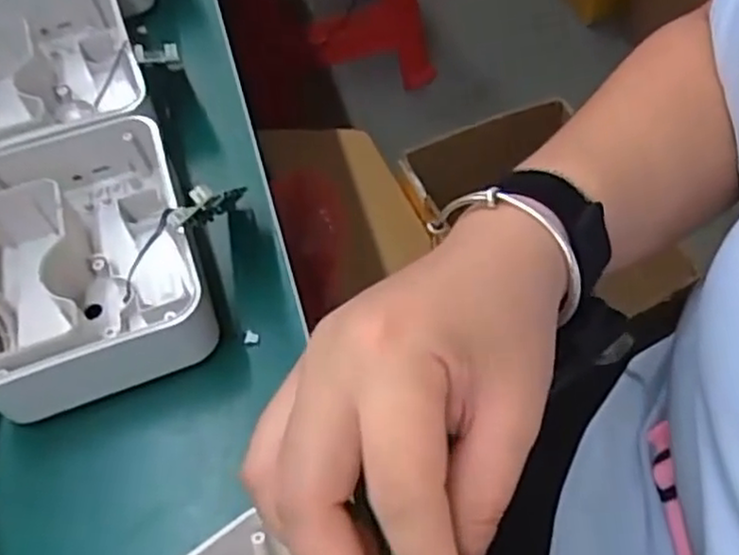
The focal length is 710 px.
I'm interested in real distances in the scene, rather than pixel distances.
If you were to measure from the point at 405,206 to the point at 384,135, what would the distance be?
575 mm

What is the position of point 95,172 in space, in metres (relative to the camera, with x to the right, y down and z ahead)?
(-0.143, -0.056, 0.383)

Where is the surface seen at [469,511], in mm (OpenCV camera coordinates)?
(32, 72, 227)

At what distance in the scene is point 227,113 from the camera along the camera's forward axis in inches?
16.87

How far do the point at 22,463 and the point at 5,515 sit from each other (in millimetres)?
21

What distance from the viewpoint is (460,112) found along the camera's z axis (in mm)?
1449

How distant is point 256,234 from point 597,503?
23.3 cm

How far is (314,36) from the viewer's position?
1.267 meters

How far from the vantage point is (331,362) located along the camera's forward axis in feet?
0.699

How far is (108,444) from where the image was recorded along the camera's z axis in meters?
0.319

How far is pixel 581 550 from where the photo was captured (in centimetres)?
38.0

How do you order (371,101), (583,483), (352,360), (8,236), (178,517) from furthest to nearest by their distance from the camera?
(371,101) → (583,483) → (8,236) → (178,517) → (352,360)

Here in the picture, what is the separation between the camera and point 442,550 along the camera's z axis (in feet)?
0.676

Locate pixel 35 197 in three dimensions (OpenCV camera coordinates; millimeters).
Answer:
(-159, -39, 350)

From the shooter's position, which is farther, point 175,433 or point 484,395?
point 175,433

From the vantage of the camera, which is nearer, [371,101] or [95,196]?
[95,196]

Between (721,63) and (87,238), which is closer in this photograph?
(721,63)

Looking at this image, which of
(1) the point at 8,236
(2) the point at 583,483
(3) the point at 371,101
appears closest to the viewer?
(1) the point at 8,236

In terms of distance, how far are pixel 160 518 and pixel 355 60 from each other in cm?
113.8

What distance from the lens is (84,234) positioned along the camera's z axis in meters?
0.368

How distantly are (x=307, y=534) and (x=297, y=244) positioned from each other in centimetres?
59.9

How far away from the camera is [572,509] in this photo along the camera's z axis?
39.9 cm

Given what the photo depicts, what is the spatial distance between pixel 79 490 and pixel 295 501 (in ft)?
0.469
